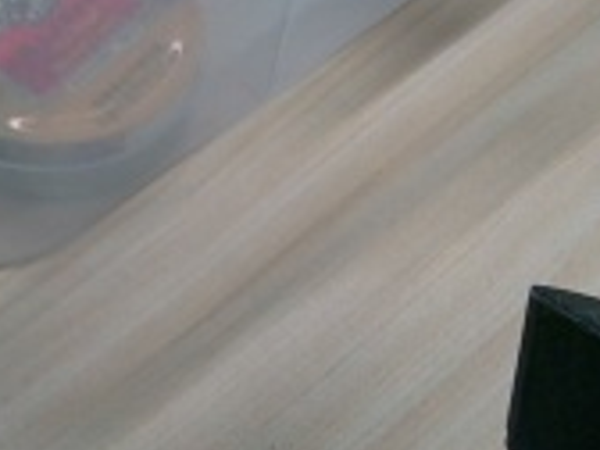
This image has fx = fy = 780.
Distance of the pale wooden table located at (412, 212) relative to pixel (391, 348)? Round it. 4 cm
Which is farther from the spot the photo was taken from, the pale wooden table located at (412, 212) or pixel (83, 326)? the pale wooden table located at (412, 212)
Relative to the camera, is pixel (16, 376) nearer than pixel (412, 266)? yes
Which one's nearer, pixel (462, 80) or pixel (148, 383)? pixel (148, 383)
